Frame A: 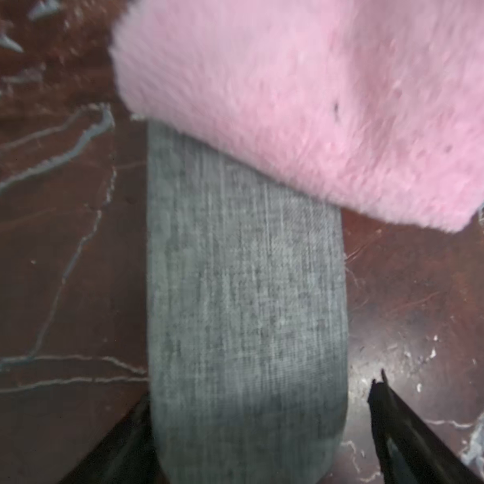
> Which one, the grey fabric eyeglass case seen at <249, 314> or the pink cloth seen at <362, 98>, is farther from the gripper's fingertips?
The pink cloth.
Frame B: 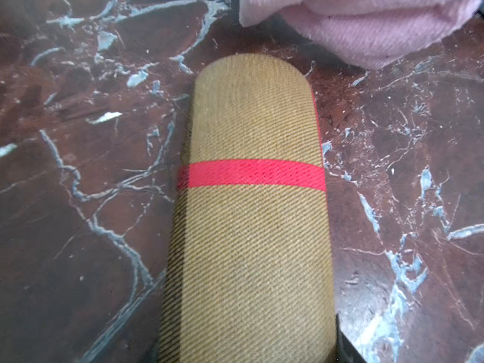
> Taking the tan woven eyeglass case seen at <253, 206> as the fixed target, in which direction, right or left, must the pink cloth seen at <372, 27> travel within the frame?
Left.
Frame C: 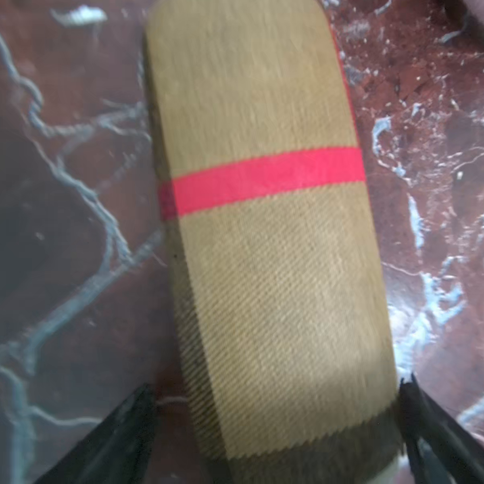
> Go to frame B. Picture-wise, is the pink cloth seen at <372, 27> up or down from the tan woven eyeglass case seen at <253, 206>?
Up.
